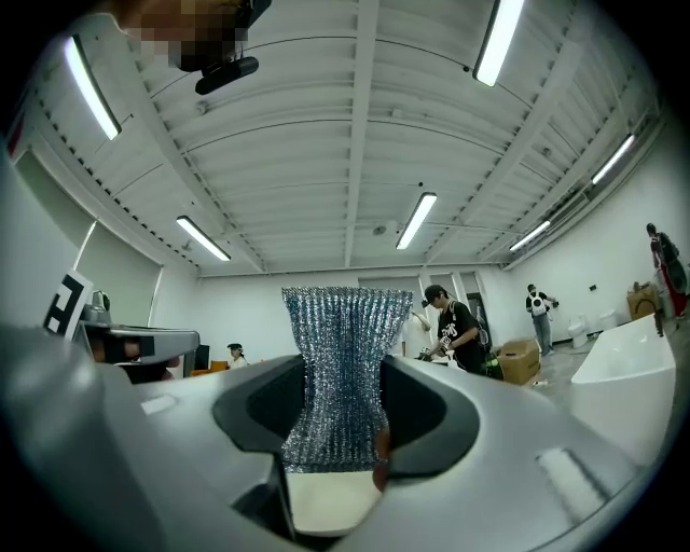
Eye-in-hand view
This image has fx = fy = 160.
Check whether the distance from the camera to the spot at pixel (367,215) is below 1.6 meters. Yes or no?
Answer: no
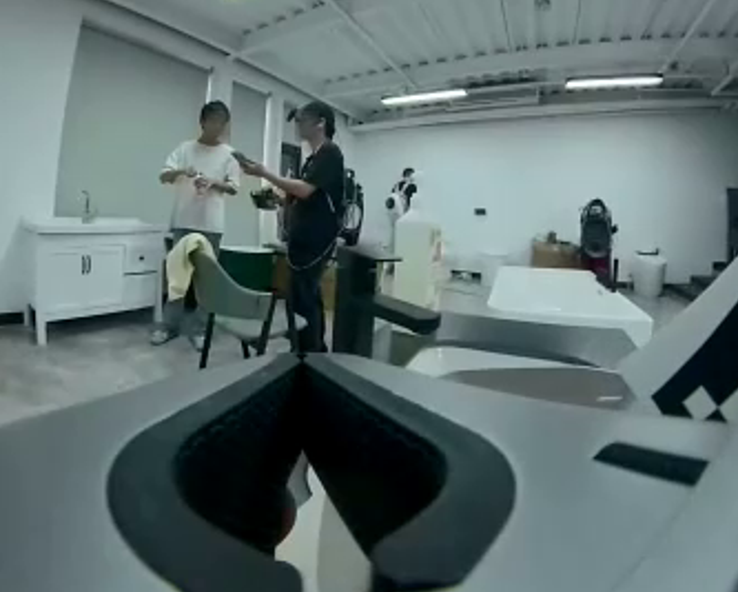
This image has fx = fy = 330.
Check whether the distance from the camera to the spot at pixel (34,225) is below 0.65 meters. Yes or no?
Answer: no
